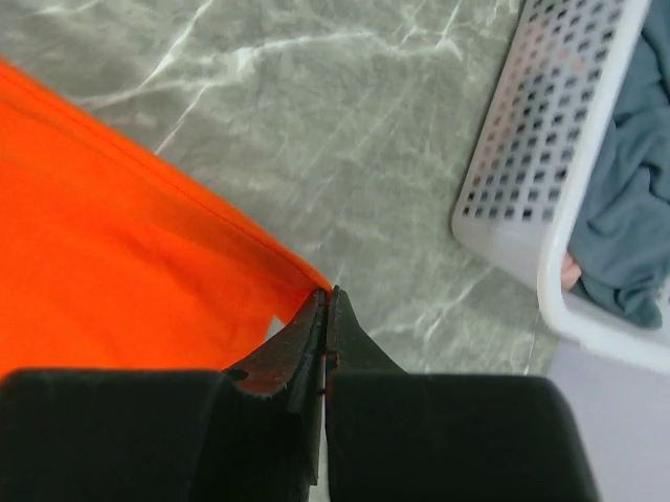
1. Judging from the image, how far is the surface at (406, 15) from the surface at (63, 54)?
182 mm
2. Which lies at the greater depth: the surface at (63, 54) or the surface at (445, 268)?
the surface at (445, 268)
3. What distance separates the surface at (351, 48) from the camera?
230 mm
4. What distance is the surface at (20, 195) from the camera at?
187 mm
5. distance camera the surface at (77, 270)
205 mm
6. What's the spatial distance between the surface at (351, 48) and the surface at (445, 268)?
161 mm
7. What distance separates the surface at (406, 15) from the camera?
245 mm
